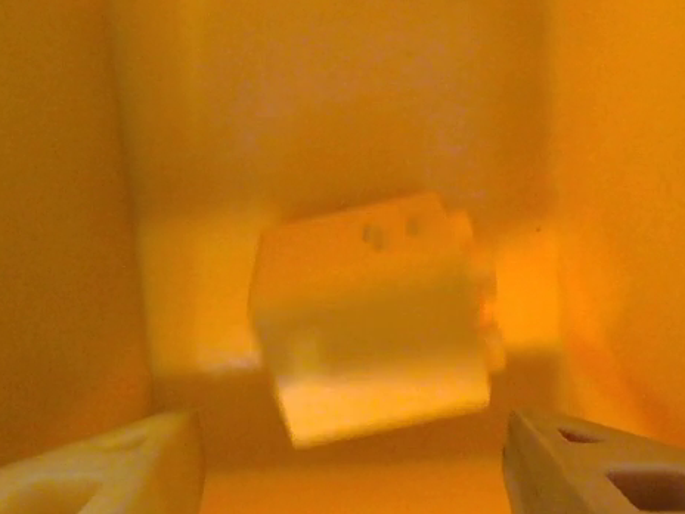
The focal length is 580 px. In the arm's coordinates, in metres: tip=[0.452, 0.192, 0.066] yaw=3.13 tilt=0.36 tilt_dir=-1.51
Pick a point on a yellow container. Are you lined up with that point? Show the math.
Yellow container: at (145, 65)
Where the gripper would land: (353, 422)
Offset right in the picture ~ -0.046 m
Offset up in the picture ~ 0.066 m
Picture right, in the arm's axes = (cos(yaw), sin(yaw)) = (cos(3.13), sin(3.13)) = (-1.000, 0.012)
Picture up, in the arm's axes = (-sin(yaw), cos(yaw)) = (-0.012, -1.000)
Move = offset right * picture right + offset up * picture up = -0.046 * (-1.000, 0.012) + 0.066 * (-0.012, -1.000) = (0.045, -0.067) m
Target = tip + move = (0.452, 0.192) + (0.045, -0.067) = (0.497, 0.125) m
Distance to move = sqrt(0.045**2 + (-0.067)**2) = 0.081 m
Lined up (within 0.02 m)? 0.081 >= 0.02, so no
